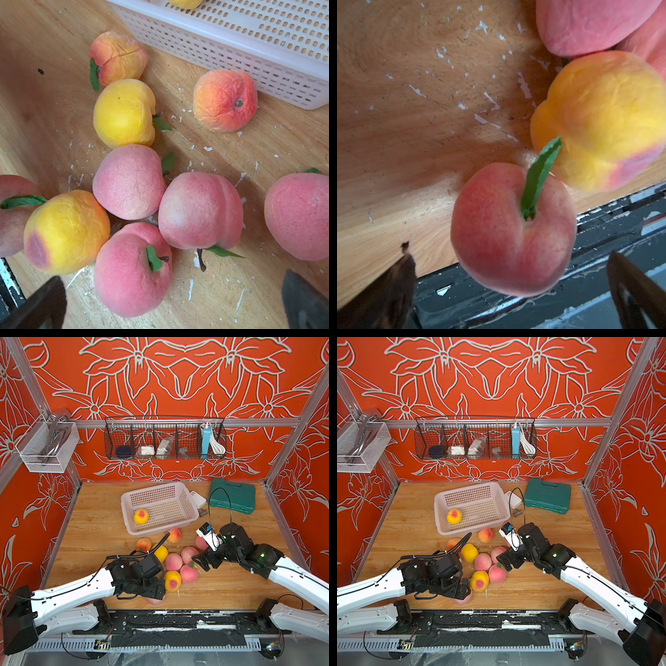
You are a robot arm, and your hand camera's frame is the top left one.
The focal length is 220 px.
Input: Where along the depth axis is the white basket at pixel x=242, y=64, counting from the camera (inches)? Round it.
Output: 10 in
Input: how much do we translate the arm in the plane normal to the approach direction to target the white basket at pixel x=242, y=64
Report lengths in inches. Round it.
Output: Right: 3 in / up: 3 in
